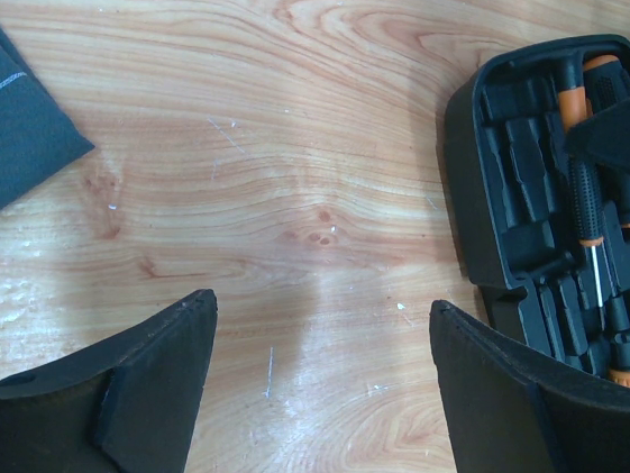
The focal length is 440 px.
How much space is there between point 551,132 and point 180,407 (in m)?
0.222

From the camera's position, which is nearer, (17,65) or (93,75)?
(17,65)

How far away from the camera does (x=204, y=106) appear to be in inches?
7.25

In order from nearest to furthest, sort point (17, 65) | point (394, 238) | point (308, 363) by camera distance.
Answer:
point (17, 65) < point (308, 363) < point (394, 238)

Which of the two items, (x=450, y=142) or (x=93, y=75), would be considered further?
(x=450, y=142)

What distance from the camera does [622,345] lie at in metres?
0.236

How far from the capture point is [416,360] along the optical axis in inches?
8.39

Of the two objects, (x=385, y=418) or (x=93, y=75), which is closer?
(x=93, y=75)

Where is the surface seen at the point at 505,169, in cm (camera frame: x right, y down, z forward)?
(9.5, -3.4, 21.7)

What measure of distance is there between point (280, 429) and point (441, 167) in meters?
0.150

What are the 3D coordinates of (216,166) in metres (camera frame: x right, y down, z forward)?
(-0.041, -0.029, 0.184)

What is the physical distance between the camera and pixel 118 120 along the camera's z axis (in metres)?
0.171

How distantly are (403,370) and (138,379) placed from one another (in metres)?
0.149

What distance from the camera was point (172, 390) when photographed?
109 mm

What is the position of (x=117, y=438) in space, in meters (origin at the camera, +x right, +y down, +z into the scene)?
(-0.037, 0.038, 0.080)

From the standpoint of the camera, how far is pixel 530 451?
0.242ft

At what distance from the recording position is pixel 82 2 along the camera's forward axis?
0.170 meters

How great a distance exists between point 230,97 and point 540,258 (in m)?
0.171

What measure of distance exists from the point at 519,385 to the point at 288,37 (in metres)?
0.177

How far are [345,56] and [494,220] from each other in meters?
0.104

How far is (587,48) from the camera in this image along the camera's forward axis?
232 millimetres

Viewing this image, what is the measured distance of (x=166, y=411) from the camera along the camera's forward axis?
105mm

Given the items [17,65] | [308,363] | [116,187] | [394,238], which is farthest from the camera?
[394,238]
